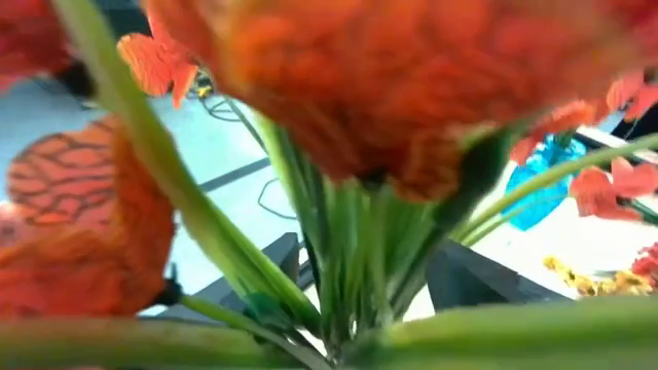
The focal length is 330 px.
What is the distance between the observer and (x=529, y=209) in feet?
1.454

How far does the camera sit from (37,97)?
2.157 metres

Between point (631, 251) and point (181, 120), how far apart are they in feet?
7.322

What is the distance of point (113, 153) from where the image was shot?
0.062 meters

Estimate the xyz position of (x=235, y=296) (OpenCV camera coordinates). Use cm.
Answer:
(-1.9, 2.1, 6.5)

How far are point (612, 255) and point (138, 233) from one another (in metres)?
0.564

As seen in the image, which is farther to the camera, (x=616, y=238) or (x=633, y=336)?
(x=616, y=238)

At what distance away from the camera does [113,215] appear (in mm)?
60

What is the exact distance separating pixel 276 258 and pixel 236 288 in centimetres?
1.7

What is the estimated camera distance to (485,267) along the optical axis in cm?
7.8

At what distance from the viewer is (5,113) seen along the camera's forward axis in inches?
77.91

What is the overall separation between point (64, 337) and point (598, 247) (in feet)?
1.884

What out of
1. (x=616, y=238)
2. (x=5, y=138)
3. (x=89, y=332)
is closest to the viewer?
(x=89, y=332)

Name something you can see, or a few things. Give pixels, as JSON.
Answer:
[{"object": "red blossoms", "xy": [339, 83]}]

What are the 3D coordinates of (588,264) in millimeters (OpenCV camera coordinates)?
(330, 99, 424)

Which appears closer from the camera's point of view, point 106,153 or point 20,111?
point 106,153

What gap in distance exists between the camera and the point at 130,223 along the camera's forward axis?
0.061m

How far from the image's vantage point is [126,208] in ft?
0.201
